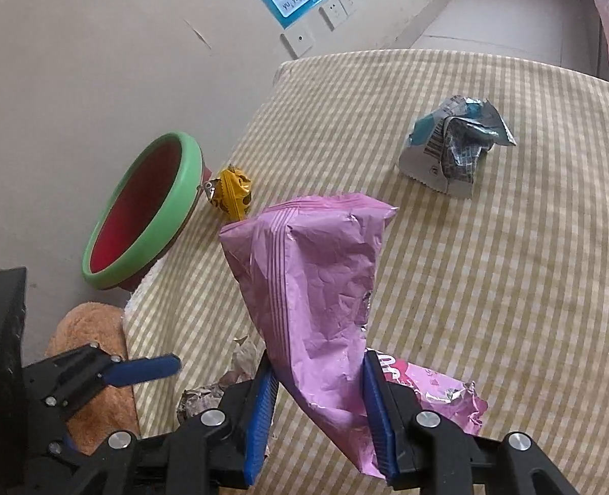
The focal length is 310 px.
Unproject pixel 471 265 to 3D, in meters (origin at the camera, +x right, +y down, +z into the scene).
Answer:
(0.107, 0.009, 0.181)

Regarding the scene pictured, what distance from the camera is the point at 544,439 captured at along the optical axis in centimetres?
11.2

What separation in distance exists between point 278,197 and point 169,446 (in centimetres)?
24.3

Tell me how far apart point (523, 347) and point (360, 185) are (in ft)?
0.561

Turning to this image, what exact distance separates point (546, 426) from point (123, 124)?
70.7 centimetres

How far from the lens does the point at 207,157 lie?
66.6 cm

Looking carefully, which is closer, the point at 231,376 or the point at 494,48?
the point at 231,376

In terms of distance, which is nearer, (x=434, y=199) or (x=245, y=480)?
(x=245, y=480)

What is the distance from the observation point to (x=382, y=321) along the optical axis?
194 millimetres

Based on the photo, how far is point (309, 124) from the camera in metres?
0.314

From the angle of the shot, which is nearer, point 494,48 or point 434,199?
point 434,199

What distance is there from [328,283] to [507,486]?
82 mm

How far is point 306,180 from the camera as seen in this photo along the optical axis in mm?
278

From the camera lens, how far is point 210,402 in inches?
6.49

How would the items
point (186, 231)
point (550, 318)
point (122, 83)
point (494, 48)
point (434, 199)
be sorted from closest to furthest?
point (550, 318) → point (434, 199) → point (186, 231) → point (122, 83) → point (494, 48)

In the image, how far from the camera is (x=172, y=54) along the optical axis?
0.505 m

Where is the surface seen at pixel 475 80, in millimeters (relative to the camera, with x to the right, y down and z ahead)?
(164, -170, 243)

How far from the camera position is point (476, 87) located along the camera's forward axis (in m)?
0.240

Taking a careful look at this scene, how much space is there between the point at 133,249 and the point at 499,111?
0.392m

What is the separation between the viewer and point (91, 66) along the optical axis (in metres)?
0.399

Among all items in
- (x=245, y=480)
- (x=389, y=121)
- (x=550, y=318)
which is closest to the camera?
(x=245, y=480)

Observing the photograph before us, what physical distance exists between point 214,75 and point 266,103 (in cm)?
32.7

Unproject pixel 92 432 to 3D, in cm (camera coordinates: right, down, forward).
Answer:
(-19.5, 15.7, 19.5)
